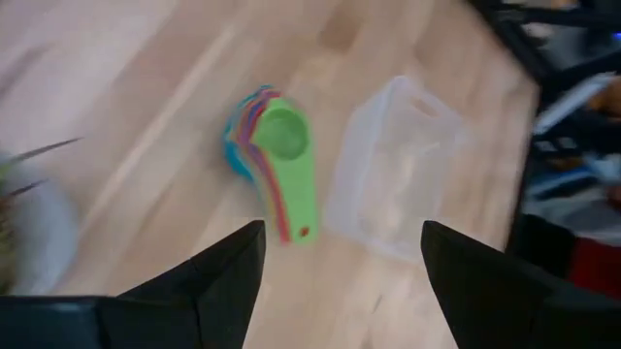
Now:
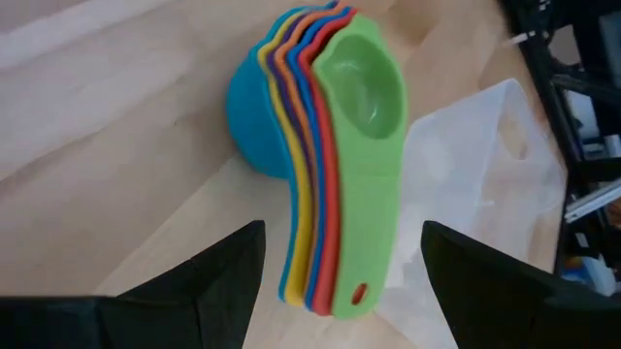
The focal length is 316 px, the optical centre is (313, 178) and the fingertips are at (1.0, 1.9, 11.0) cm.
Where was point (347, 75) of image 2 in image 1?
[278, 126]
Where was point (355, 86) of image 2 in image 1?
[284, 131]
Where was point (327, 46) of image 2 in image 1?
[257, 125]
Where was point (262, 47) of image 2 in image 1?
[229, 134]
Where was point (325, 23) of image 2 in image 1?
[255, 110]
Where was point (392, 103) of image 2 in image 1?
[303, 135]
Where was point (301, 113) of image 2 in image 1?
[254, 161]
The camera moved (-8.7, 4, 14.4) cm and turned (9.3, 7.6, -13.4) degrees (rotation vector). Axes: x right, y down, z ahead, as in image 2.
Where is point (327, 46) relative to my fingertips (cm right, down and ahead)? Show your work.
Same point in image 1: (257, 125)
Lens distortion: small
With the camera's turn undone = (257, 125) rotated by (-9.3, -7.6, 13.4) degrees = (222, 159)
Parallax in y = 159 - 46 = 113 px
Pixels from centre = 159 - 178 = -19 px
Depth = (focal length · move down - pixels from centre · move ahead) / parallax = (316 · 4 - (-19) · 14.4) / 113 = (1264 - (-273.6)) / 113 = 1537.6 / 113 = 13.6 cm
Right of the camera = (x - centre x) · depth / focal length = (327 - 313) · 13.6 / 316 = 0.6 cm
Down from the camera = (y - centre y) · depth / focal length = (46 - 178) · 13.6 / 316 = -5.7 cm
Offset = (right, down, depth) - fingertips = (0.6, -5.7, 13.6) - (1.0, 1.9, 11.0) = (-0.4, -7.6, 2.6) cm
Would closing now pinch that exact spot? no
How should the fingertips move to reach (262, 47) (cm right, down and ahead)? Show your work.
Same point in image 1: (229, 134)
Lens distortion: small
With the camera's turn undone = (229, 134) rotated by (-9.3, -7.6, 13.4) degrees = (191, 161)
Parallax in y = 161 - 47 = 114 px
Pixels from centre = 161 - 178 = -17 px
Depth = (focal length · move down - pixels from centre · move ahead) / parallax = (316 · 4 - (-17) · 14.4) / 114 = (1264 - (-244.8)) / 114 = 1508.8 / 114 = 13.2 cm
Right of the camera = (x - centre x) · depth / focal length = (262 - 313) · 13.2 / 316 = -2.1 cm
Down from the camera = (y - centre y) · depth / focal length = (47 - 178) · 13.2 / 316 = -5.5 cm
Offset = (right, down, depth) - fingertips = (-2.1, -5.5, 13.2) - (1.0, 1.9, 11.0) = (-3.1, -7.4, 2.2) cm
Would closing now pinch that exact spot? no
